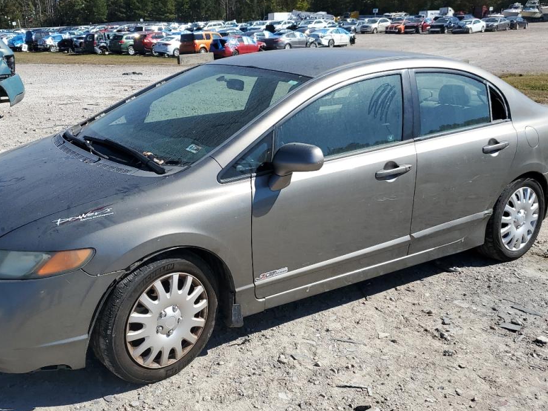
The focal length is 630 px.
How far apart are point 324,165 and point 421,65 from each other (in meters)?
1.18

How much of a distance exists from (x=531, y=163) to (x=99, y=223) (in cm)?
331

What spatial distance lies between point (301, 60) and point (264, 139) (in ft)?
3.11

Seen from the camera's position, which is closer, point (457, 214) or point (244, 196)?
point (244, 196)

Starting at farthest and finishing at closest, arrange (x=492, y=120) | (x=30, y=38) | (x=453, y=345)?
(x=30, y=38), (x=492, y=120), (x=453, y=345)

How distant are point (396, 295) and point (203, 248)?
177 cm

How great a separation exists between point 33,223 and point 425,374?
222 centimetres

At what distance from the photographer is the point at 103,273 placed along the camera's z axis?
2932 mm

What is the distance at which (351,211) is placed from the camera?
3817 mm

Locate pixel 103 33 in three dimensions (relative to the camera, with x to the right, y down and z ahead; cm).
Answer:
(-1101, -1118, 3995)

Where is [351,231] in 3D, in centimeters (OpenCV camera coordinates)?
(47, 16, 386)

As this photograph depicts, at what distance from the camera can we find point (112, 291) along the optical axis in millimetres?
3001

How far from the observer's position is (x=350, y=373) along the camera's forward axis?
3.46m

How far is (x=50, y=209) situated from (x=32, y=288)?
0.44m

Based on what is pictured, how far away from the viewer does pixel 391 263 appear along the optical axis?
4.18 m

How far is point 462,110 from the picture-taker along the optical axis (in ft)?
14.7

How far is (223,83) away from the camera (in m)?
4.26

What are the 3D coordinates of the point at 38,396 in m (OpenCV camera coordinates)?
(-1.21, 0.99, 3.17)

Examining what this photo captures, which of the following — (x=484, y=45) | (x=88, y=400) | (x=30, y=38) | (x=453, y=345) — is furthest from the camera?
(x=30, y=38)

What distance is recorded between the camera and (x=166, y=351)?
3258 millimetres

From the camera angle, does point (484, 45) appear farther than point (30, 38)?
No

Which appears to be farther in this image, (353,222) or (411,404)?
(353,222)

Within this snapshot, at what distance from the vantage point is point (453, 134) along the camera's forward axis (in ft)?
14.3
